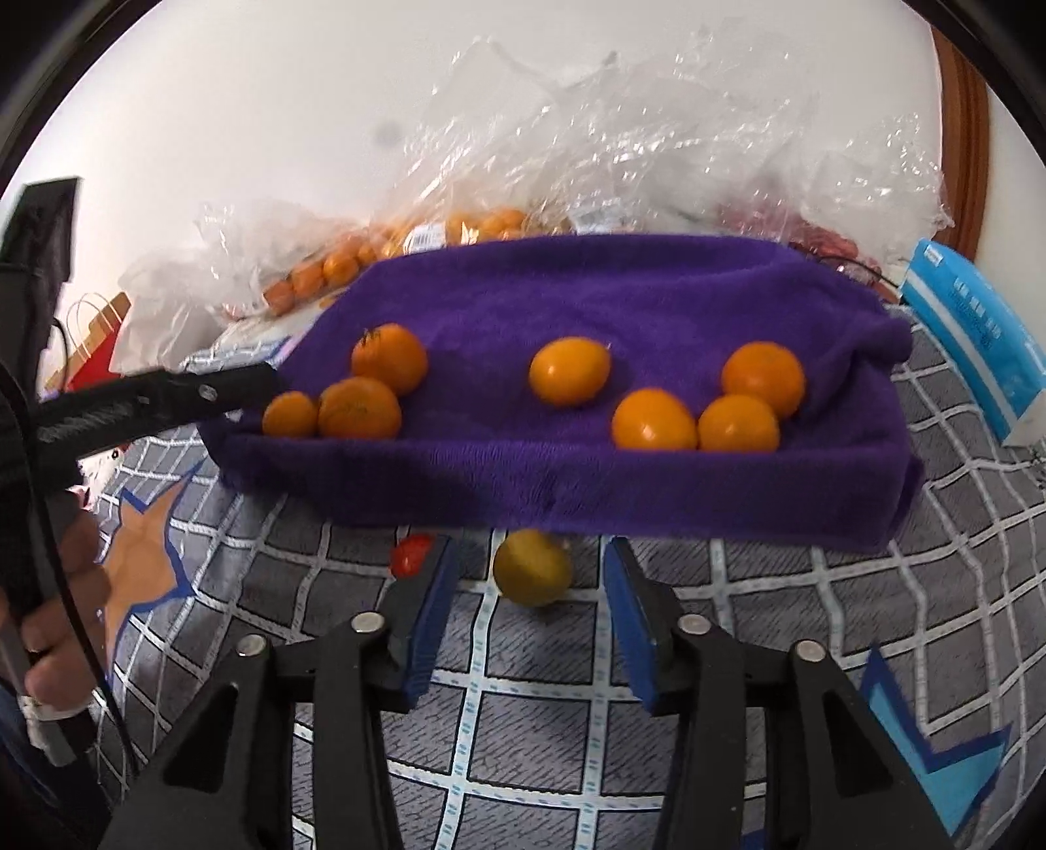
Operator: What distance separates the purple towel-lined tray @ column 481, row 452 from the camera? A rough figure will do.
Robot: 14 centimeters
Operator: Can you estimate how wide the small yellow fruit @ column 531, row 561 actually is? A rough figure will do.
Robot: 3 centimeters
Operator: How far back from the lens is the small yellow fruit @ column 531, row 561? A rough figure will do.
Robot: 13 centimeters
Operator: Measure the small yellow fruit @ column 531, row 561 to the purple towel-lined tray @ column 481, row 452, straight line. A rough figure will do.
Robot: 4 centimeters
